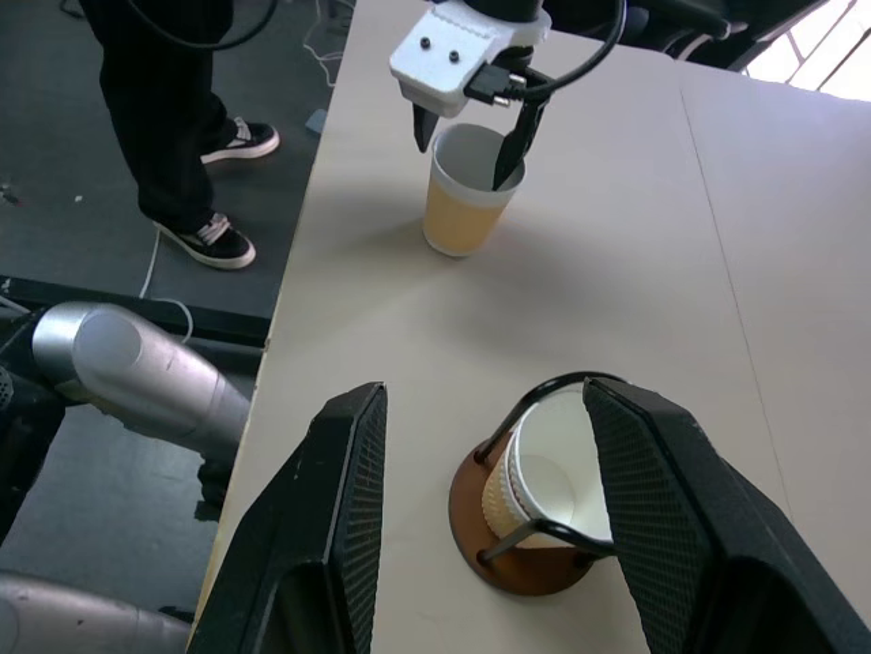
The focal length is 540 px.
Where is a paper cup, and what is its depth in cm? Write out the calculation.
Location: (464, 205)
Opposite edges: (466, 255), (483, 127)
Span in pixels = sqrt((483 - 466)^2 + (255 - 127)^2) = 129 px
True span ≈ 9.8 cm
Distance = focal length * true span / span in pixels = 540 * 9.8 / 129 = 41.0 cm
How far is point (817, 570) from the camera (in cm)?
6.0
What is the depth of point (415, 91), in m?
0.292
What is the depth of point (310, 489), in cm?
6.8
